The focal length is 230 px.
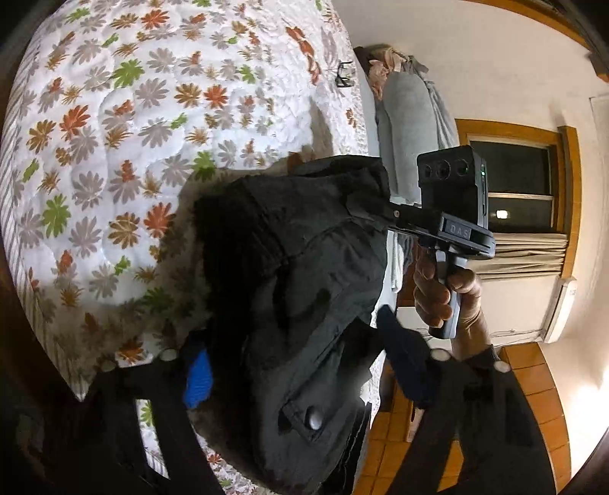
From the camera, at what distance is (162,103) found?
68 millimetres

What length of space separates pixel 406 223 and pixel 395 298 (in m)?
1.848

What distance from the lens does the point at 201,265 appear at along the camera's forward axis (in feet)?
0.333

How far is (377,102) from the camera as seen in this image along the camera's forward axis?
98.8 centimetres

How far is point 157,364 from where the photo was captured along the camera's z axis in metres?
0.070

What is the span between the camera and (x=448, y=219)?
153mm

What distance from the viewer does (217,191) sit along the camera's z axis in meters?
0.102

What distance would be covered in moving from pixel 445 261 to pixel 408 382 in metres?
0.176

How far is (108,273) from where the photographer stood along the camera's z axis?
6.4 centimetres

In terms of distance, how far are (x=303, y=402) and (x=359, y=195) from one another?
142mm

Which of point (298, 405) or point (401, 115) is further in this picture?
point (401, 115)

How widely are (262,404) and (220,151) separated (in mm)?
121

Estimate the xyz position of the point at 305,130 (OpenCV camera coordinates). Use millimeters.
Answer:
(-1, -105, 188)

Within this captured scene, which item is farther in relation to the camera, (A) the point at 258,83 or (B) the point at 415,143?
(B) the point at 415,143

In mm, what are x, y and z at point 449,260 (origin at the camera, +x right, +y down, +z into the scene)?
(149, 11, 211)

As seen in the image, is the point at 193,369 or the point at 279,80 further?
the point at 279,80

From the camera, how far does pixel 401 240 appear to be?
1493 millimetres

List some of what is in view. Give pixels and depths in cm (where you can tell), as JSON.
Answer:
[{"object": "flowered quilt", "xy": [126, 126], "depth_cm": 5.9}, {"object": "curtained window", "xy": [518, 198]}]
